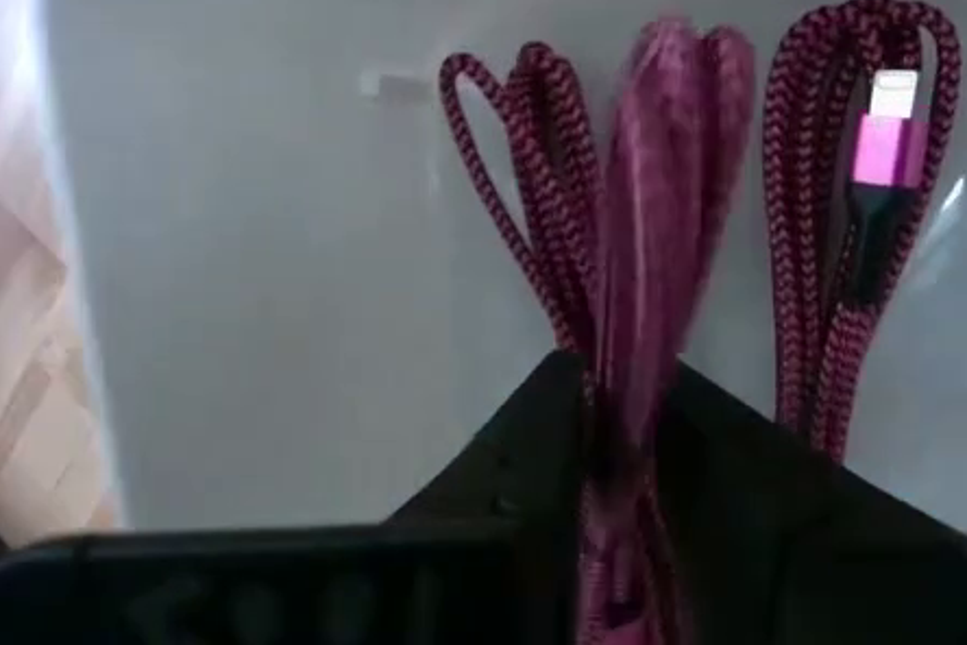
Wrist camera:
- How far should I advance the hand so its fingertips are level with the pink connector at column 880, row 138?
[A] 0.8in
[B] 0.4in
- B
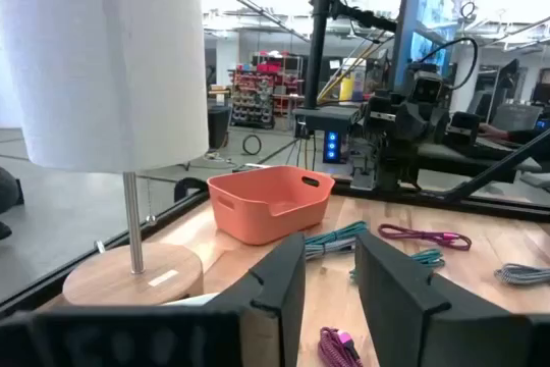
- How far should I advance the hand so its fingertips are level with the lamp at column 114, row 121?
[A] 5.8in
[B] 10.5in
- A
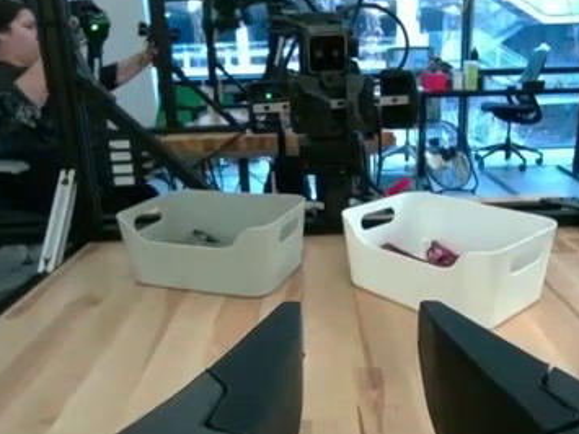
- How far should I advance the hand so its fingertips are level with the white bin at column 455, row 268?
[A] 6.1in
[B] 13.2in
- B
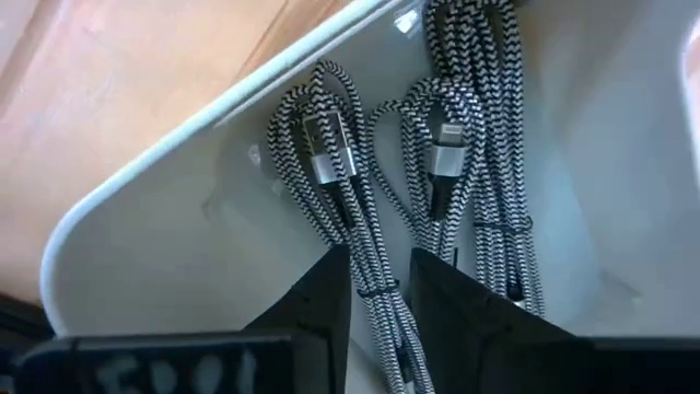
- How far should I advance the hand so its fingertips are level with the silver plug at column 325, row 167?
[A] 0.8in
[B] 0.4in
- A
